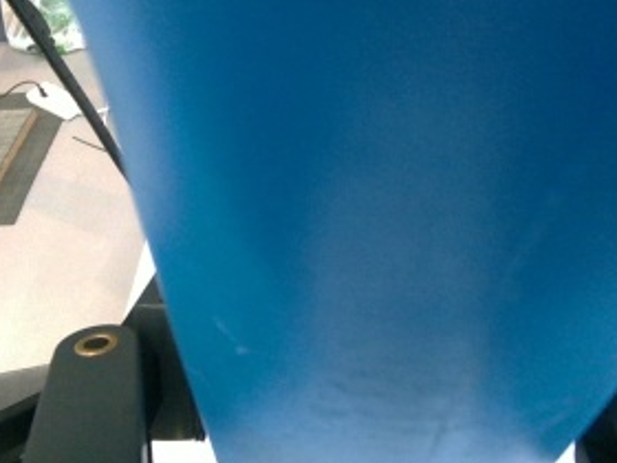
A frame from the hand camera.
Straight-line distance, pixel 571,322 to the blue bottle at 402,188: 1 inch.
Between pixel 245,389 and pixel 267,179, the one more in the foreground is pixel 267,179.
Between the blue bottle at 402,188 and pixel 95,234, the lens is nearest to the blue bottle at 402,188.
From where the picture was taken, pixel 40,208 is about 47 inches away.
The camera is separated from pixel 571,322 by 2 inches.
A straight line from pixel 40,208 to pixel 267,179 would be 52 inches long.
